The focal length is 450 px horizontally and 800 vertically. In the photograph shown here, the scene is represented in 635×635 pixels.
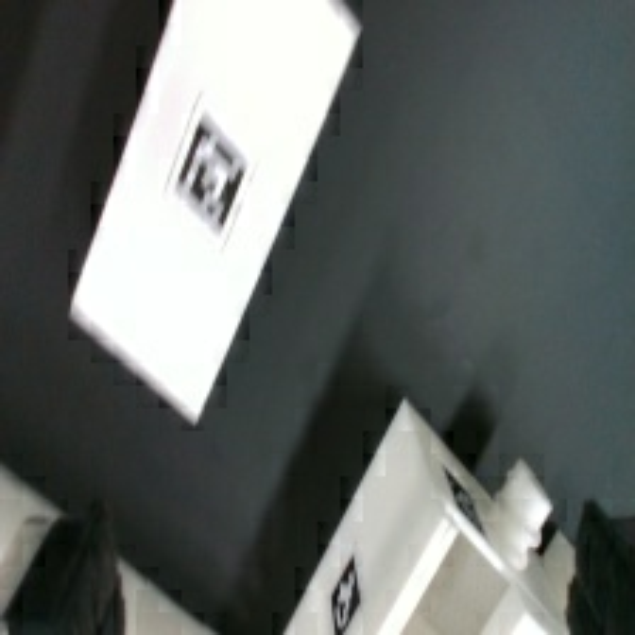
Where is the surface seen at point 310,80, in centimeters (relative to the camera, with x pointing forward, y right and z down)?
(17.5, -0.5, -5.1)

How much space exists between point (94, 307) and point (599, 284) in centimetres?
25.7

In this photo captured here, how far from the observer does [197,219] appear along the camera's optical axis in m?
0.182

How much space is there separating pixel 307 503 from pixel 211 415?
63mm

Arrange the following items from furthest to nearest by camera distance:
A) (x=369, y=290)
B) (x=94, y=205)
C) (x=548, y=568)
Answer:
(x=548, y=568) > (x=369, y=290) > (x=94, y=205)

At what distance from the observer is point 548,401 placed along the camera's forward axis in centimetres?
26.4

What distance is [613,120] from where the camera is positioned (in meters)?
0.229

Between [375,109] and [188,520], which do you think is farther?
[188,520]

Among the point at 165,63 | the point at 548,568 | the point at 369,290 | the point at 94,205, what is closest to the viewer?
the point at 165,63

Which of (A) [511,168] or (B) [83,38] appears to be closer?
(B) [83,38]

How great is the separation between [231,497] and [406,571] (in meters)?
0.100

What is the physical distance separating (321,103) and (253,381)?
0.316ft

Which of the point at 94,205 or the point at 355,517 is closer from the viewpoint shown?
the point at 94,205

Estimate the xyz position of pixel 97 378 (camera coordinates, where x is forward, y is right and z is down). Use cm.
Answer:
(22.4, -11.2, 1.9)

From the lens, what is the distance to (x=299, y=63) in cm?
17.3

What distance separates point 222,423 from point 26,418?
9.5 cm

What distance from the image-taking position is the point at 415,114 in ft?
0.705

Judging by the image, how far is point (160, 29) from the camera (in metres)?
0.191

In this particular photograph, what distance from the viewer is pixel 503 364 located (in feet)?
0.834

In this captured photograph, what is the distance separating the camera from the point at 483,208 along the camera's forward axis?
0.757 feet

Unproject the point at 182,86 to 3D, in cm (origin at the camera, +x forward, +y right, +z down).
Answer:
(17.0, -5.3, -4.8)

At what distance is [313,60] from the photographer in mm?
173

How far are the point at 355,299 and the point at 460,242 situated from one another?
57 mm
